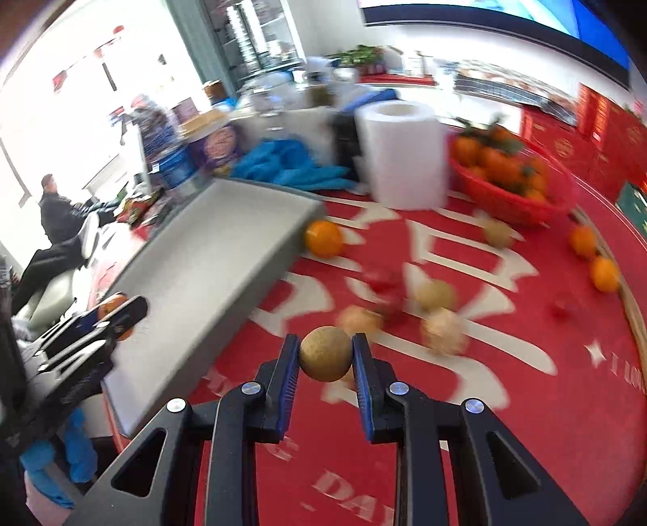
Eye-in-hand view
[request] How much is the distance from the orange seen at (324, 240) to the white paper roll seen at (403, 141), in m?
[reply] 0.111
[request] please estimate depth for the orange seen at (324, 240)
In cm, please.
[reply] 20.3
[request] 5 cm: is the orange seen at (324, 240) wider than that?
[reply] no
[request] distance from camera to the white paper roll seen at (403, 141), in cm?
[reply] 18.5
